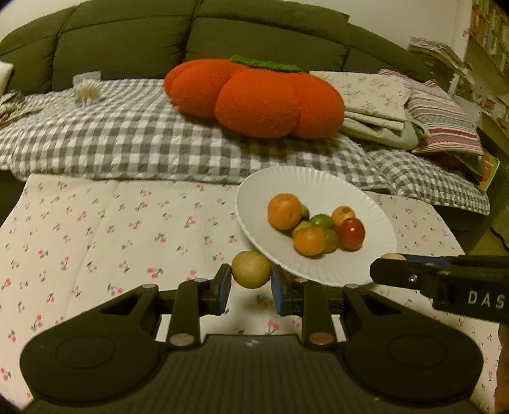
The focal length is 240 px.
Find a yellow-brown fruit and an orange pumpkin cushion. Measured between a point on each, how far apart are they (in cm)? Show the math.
Yellow-brown fruit: at (250, 269), depth ≈ 14.6 cm
Orange pumpkin cushion: at (254, 96), depth ≈ 31.3 cm
Gap in the image plane ≈ 20.5 cm
Depth gap = 31.3 − 14.6 = 16.7 cm
Total distance = √(gap in the image plane² + depth gap²) = √(20.5² + 16.7²) = 26.4 cm
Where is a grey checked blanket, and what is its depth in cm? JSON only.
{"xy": [127, 137], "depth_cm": 32.0}
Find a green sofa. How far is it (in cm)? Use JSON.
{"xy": [127, 38], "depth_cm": 58.0}
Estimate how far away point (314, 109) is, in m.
0.345
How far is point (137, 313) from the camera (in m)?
0.070
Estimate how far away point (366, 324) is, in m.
0.063
